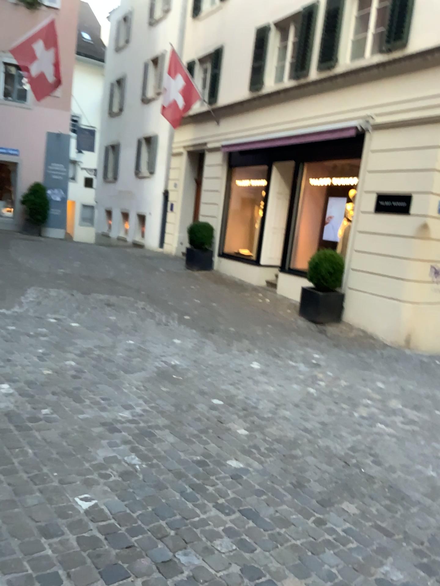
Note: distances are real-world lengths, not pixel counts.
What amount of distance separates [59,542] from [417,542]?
5.71ft

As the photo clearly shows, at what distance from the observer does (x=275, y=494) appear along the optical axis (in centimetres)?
265

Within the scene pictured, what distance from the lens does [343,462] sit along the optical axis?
328 centimetres

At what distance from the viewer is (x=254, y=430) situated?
3549 millimetres

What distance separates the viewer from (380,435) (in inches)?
156

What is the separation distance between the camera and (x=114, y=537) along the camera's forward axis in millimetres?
2020

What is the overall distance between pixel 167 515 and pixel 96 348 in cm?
277

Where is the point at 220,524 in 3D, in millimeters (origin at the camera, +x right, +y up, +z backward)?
(4, -1095, -2262)

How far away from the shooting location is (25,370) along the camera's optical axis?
3779 mm

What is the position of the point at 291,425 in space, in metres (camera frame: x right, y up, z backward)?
(0.55, -1.07, -3.79)

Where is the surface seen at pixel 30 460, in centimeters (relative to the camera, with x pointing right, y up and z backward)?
(-96, -88, -248)

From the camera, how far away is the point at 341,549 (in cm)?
228

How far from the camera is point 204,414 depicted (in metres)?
3.68

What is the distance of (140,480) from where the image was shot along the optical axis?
8.21 ft

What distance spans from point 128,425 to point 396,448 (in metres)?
2.05

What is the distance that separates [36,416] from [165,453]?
83 centimetres
